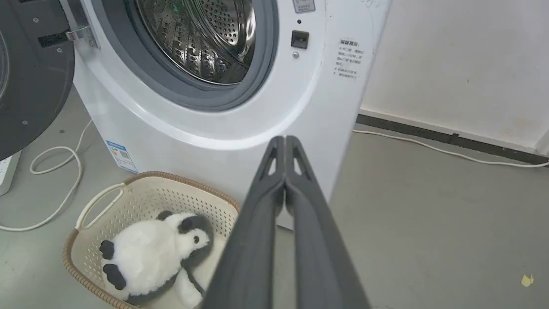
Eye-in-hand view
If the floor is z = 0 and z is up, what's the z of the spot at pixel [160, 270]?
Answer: 4.1 inches
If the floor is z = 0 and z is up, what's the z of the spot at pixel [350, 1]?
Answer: 21.2 inches
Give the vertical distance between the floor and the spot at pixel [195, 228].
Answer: 4.0 inches
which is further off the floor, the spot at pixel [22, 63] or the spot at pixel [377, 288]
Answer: The spot at pixel [22, 63]
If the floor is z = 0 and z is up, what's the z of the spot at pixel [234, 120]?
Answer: 12.4 inches
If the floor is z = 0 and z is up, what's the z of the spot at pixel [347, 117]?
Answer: 15.4 inches
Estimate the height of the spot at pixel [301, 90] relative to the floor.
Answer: 16.1 inches
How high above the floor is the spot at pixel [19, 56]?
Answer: 17.0 inches
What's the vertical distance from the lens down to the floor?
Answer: 23.7 inches
